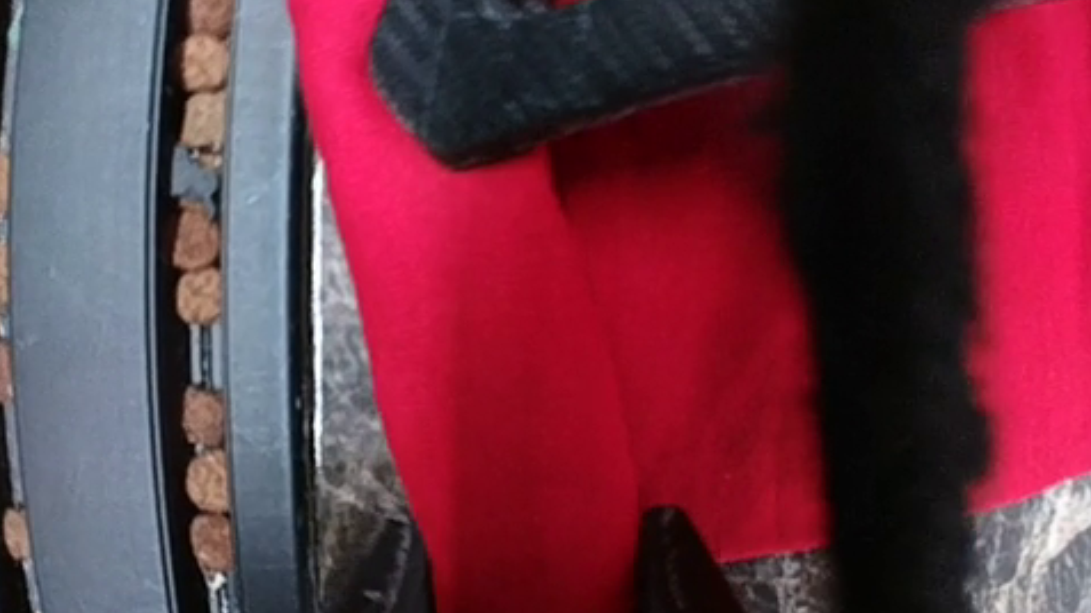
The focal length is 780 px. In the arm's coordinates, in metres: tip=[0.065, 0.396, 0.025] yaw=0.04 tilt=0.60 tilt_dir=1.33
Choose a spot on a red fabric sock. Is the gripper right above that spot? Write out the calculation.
Red fabric sock: at (584, 316)
Going straight down, the gripper lands at: (534, 546)
Gap right in the image ~ 0.006 m
Gap up in the image ~ 0.025 m
Image right, in the arm's axes = (cos(yaw), sin(yaw)) = (cos(0.04), sin(0.04)) = (0.999, 0.040)
Image up, in the arm's axes = (-sin(yaw), cos(yaw)) = (-0.040, 0.999)
Move = gap right * image right + gap up * image up = 0.006 * (0.999, 0.040) + 0.025 * (-0.040, 0.999) = (0.005, 0.025) m
New position = tip + move = (0.065, 0.396) + (0.005, 0.025) = (0.070, 0.421) m
Length of the move = sqrt(0.005**2 + 0.025**2) = 0.025 m
Lined up (within 0.02 m)? 0.025 >= 0.02, so no
